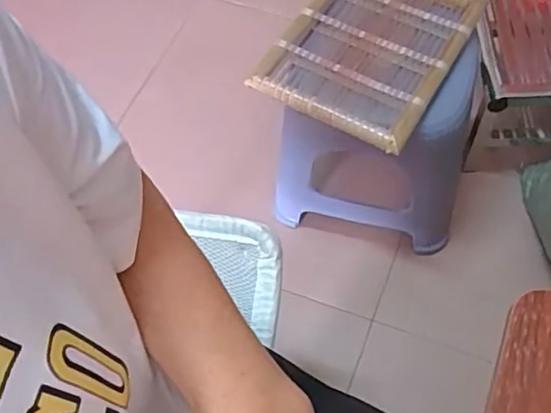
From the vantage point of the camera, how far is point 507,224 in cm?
103.3

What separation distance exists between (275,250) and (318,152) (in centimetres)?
30.9

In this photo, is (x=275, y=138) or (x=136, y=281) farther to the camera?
(x=275, y=138)

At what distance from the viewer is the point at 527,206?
1026 mm

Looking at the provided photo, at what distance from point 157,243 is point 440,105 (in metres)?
0.54

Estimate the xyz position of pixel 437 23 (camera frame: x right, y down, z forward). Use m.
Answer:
(0.234, -0.264, 0.847)

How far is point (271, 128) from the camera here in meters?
1.68

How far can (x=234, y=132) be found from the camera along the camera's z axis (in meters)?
1.74

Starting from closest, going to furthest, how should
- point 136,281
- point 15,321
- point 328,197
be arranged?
1. point 15,321
2. point 136,281
3. point 328,197

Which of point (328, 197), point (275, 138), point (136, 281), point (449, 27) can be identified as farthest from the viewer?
point (275, 138)

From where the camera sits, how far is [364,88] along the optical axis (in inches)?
31.34

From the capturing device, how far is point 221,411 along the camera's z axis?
0.30 meters

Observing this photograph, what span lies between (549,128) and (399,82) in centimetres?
36.7

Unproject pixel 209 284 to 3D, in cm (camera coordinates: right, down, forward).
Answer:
(-3.9, 4.7, 35.8)

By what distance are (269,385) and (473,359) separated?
2.242 feet

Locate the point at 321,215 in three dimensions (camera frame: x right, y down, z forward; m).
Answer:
(0.082, 0.016, 1.029)

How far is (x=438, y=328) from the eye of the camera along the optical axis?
3.028ft

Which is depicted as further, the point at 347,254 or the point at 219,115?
the point at 219,115

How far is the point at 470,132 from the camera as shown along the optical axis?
3.247 ft

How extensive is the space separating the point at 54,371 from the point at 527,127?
0.96m

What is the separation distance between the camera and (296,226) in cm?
104.9

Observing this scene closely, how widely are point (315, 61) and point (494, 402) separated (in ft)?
1.83

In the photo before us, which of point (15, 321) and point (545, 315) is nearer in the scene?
point (15, 321)
